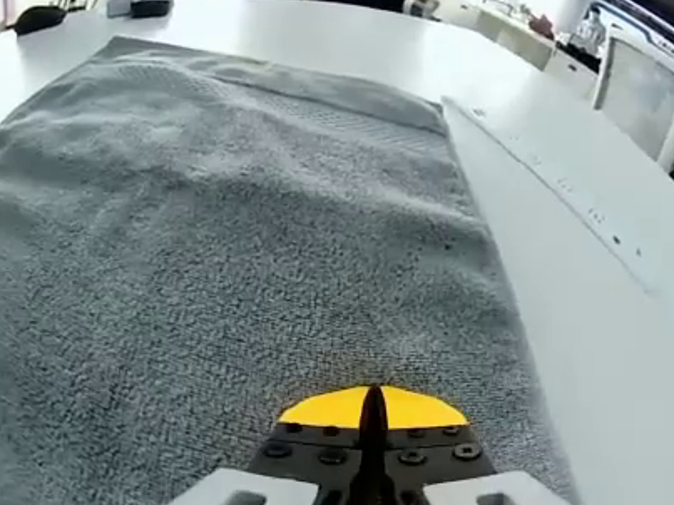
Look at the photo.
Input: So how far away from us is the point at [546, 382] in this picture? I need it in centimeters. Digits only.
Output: 13.7
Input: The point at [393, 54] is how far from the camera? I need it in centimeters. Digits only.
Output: 40.9
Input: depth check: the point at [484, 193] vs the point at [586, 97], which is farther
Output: point at [586, 97]
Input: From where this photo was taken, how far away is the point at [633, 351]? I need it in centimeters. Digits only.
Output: 16.0
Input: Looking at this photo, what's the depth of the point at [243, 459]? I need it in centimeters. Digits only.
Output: 9.3
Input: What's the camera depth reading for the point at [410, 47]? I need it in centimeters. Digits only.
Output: 46.3
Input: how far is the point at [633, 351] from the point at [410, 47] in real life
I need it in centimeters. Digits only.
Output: 49.1
